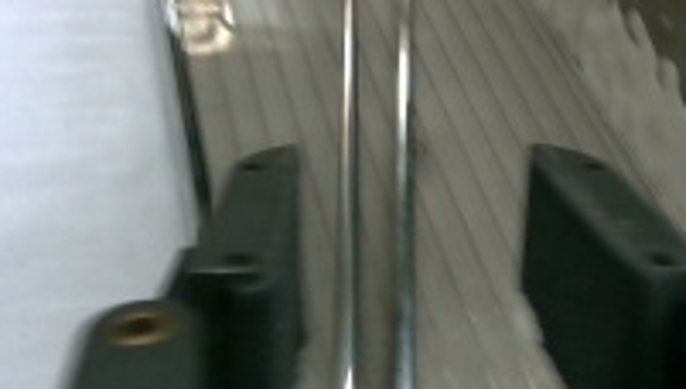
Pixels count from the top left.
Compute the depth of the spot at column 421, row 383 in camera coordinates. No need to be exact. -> 0.19 m
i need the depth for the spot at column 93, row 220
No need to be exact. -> 0.21 m
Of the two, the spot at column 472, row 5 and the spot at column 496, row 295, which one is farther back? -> the spot at column 472, row 5
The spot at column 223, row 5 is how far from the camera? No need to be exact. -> 0.27 m
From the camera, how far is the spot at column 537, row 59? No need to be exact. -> 0.27 m
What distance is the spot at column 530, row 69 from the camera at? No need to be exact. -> 0.27 m
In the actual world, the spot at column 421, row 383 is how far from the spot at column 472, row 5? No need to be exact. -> 0.16 m
